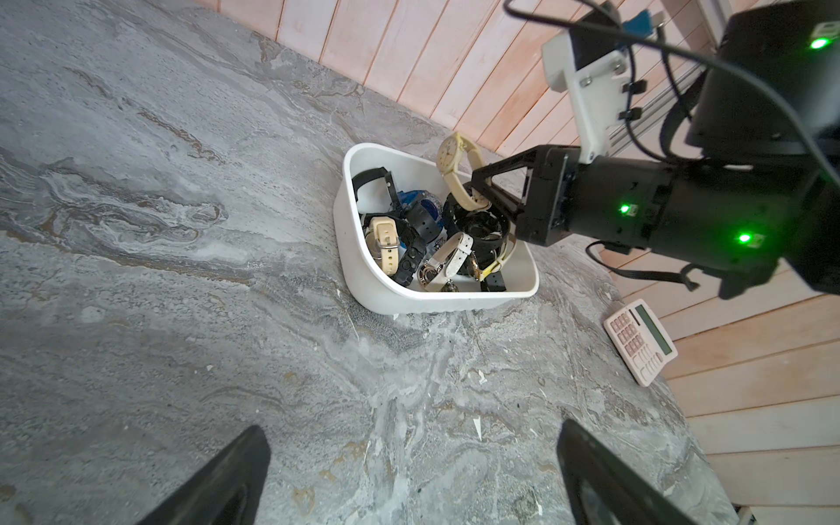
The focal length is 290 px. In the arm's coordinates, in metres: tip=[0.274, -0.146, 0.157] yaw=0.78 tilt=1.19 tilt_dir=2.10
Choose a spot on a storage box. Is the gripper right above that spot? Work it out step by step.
Storage box: at (386, 295)
Where the gripper would land: (297, 471)
Offset right in the image ~ 0.032 m
Offset up in the image ~ 0.109 m
Image right, in the arm's axes = (cos(yaw), sin(yaw)) = (cos(0.78), sin(0.78)) = (0.711, 0.703)
Image up, in the arm's axes = (-sin(yaw), cos(yaw)) = (-0.703, 0.711)
Move = offset right * image right + offset up * image up = 0.032 * (0.711, 0.703) + 0.109 * (-0.703, 0.711) = (-0.054, 0.100) m
Goal = tip + move = (0.274, -0.146) + (-0.054, 0.100) = (0.220, -0.046) m
Distance to move = sqrt((-0.054)**2 + 0.100**2) = 0.114 m
Lined up (within 0.02 m)? 0.114 >= 0.02, so no
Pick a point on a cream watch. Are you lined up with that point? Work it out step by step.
Cream watch: at (449, 152)
Where the gripper would land: (297, 471)
Offset right in the image ~ 0.053 m
Offset up in the image ~ 0.220 m
Image right, in the arm's axes = (cos(yaw), sin(yaw)) = (cos(0.78), sin(0.78)) = (0.711, 0.703)
Image up, in the arm's axes = (-sin(yaw), cos(yaw)) = (-0.703, 0.711)
Move = offset right * image right + offset up * image up = 0.053 * (0.711, 0.703) + 0.220 * (-0.703, 0.711) = (-0.117, 0.194) m
Goal = tip + move = (0.274, -0.146) + (-0.117, 0.194) = (0.157, 0.048) m
Distance to move = sqrt((-0.117)**2 + 0.194**2) = 0.227 m
Lined up (within 0.02 m)? 0.227 >= 0.02, so no
